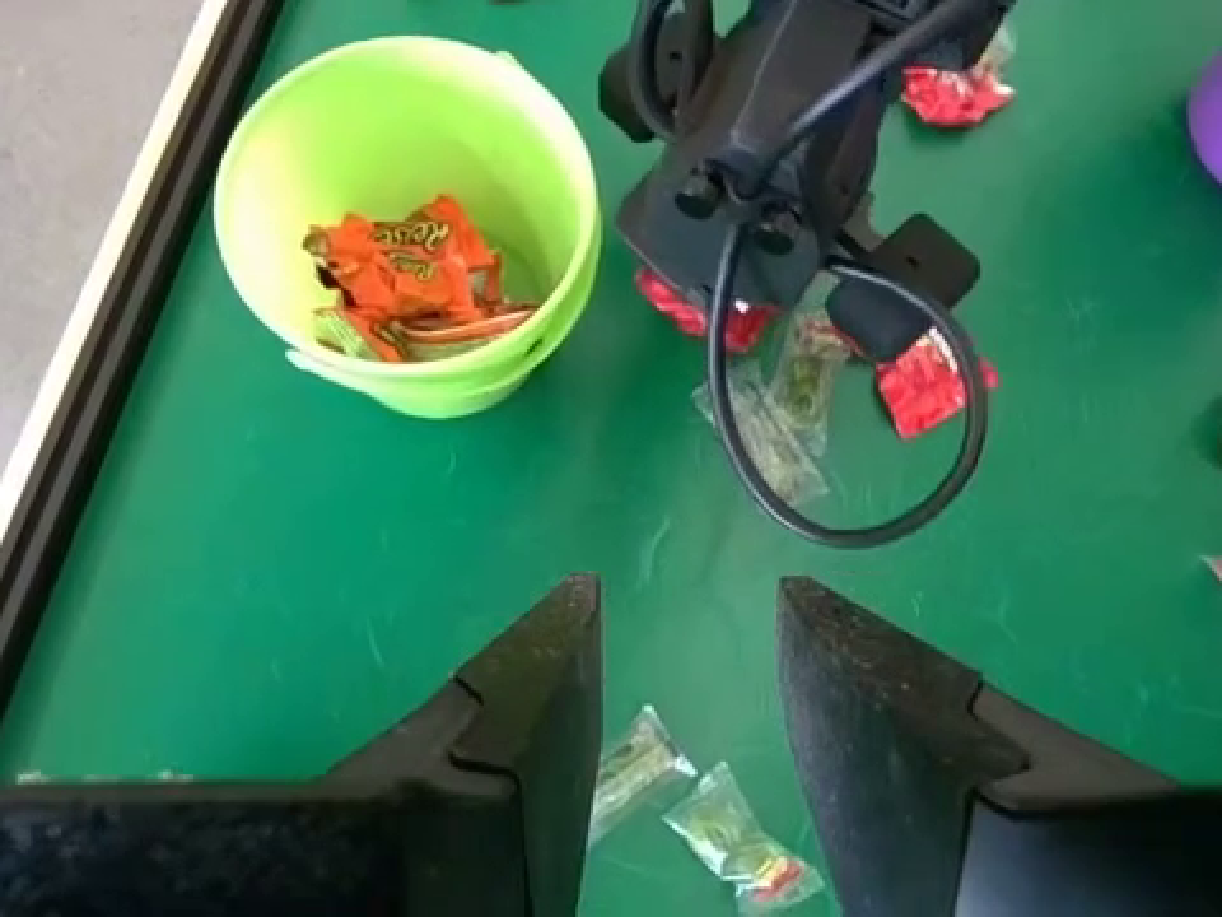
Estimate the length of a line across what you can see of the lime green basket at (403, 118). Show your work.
Real size: about 15.3 cm
Edges: (278, 84), (549, 356)
Size in the image = sqrt((549 - 278)^2 + (356 - 84)^2) = 384 px
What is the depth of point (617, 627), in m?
0.40
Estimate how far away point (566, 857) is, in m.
0.08
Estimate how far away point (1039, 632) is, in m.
0.42
